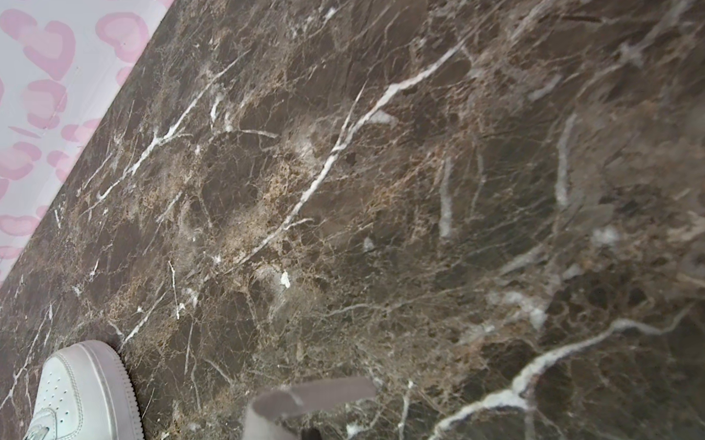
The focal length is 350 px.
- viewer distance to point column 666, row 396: 15.4 centimetres
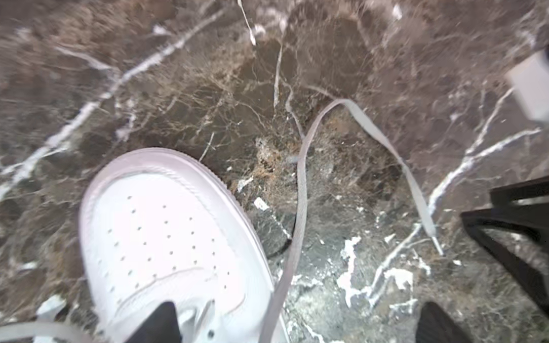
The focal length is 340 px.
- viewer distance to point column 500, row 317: 31.4 centimetres
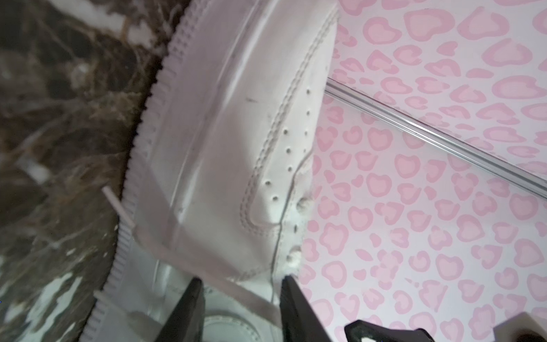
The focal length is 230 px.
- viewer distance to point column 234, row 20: 7.5 centimetres
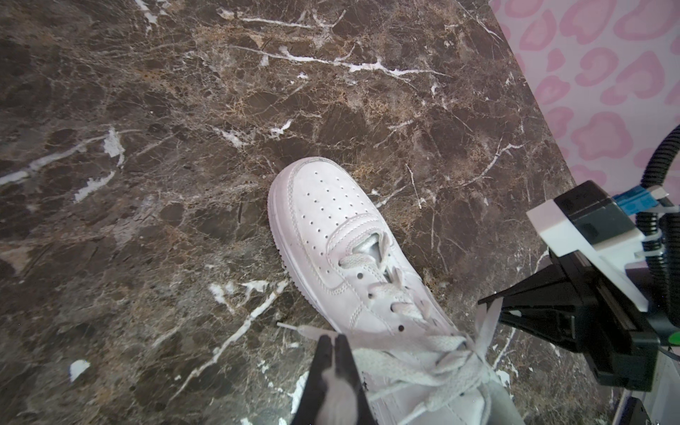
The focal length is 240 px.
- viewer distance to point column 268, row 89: 24.4 centimetres
